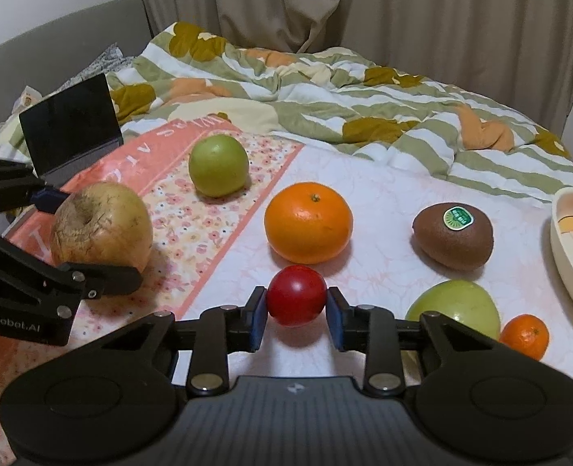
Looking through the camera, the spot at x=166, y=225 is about 23.3 centimetres away.
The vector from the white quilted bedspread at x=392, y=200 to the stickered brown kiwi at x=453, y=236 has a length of 8.1 centimetres.
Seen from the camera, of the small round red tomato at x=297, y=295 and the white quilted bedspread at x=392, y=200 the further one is the white quilted bedspread.
